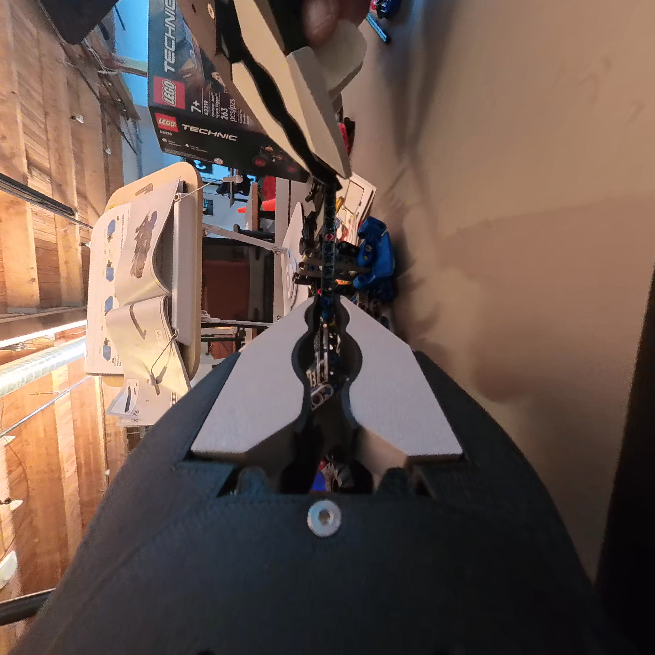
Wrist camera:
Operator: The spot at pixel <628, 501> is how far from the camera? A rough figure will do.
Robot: 3 inches
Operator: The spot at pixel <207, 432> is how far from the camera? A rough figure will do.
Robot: 3 inches
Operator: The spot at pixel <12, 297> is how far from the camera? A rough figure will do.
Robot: 138 inches
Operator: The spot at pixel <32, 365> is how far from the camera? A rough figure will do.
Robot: 108 inches
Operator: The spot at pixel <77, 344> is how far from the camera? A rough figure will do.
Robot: 140 inches
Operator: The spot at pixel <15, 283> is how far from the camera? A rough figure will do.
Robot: 138 inches
